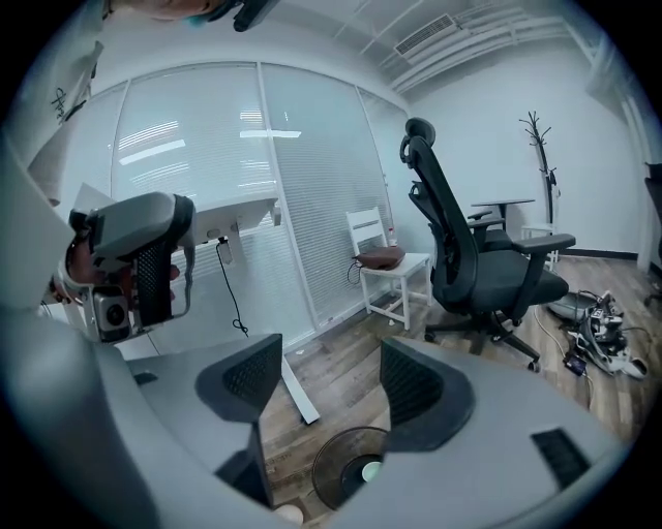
depth from camera for point (424, 210)
No need to be exact. Say it as you would aloud. Answer: one thousand two hundred nine millimetres
Work out how far point (286, 164) is from the camera's viewpoint. No need to be exact. Say it as you would aloud. Answer: nine hundred eighty-five millimetres
Of the black office chair near (467, 247) and point (261, 157), which sits deeper in the scene? Answer: point (261, 157)
What's the range from the camera to the white side chair near (393, 274)? No need to be exact. Say it as you would aloud. Answer: nine hundred forty-one millimetres
For this image, determine the depth of point (469, 249). No need to be exact. Say it as you would aloud. Answer: four hundred thirty-six millimetres
